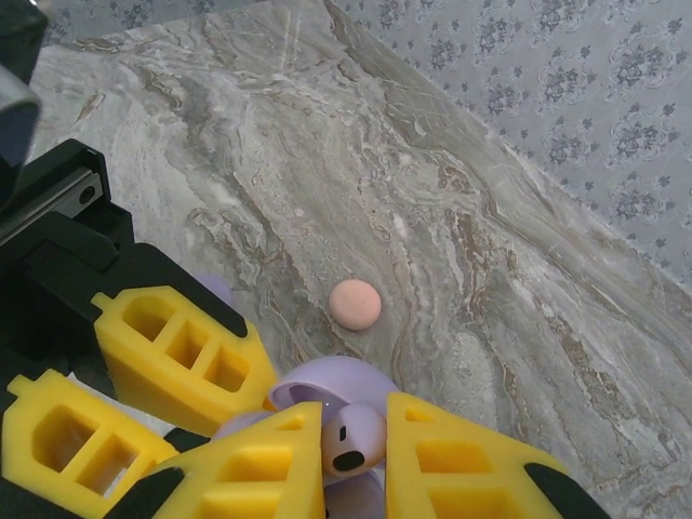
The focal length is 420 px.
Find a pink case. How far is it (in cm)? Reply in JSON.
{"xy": [355, 304], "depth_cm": 39.0}
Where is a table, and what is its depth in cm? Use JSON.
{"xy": [487, 216], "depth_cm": 52.2}
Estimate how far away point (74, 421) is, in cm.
9.1
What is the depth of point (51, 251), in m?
0.10
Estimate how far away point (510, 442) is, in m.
0.07
